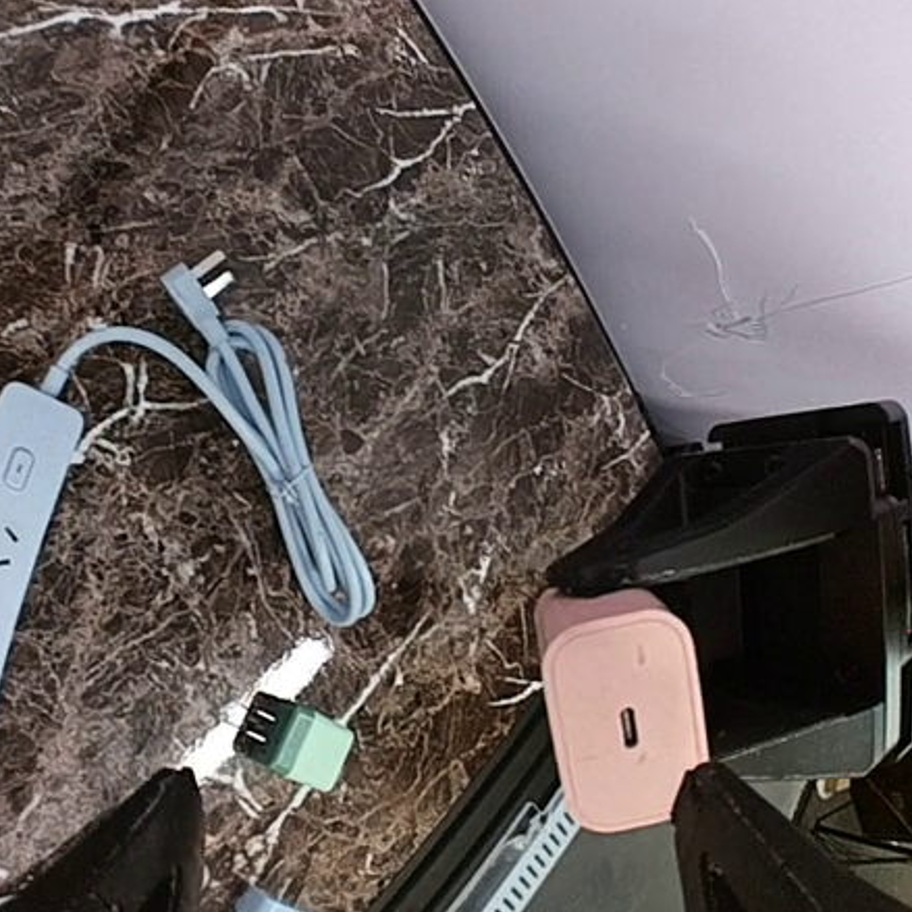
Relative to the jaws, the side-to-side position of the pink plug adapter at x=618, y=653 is 0.030 meters to the right.
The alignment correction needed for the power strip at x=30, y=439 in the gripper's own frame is 0.189 meters to the left and 0.035 meters down.
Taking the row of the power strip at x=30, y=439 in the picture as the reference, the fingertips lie below it.
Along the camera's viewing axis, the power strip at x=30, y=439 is 0.294 meters out.
